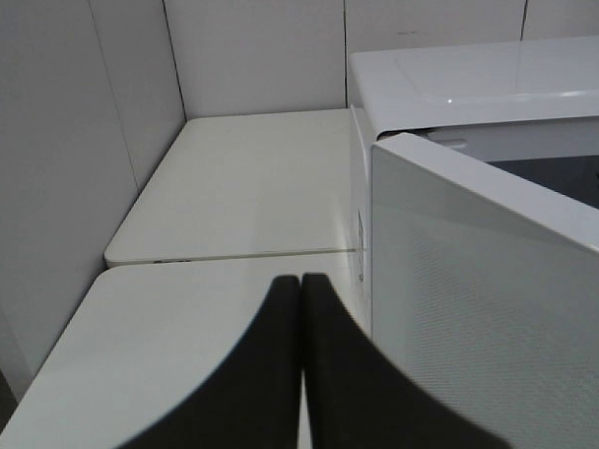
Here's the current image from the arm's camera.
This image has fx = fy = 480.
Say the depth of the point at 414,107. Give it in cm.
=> Close to 35.7 cm.
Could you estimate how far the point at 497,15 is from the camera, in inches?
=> 39.7 in.
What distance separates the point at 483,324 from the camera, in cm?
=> It's 30.1 cm away.
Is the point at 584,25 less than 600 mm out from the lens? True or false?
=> false
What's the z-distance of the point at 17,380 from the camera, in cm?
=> About 52.4 cm.
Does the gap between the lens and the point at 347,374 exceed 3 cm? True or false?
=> true
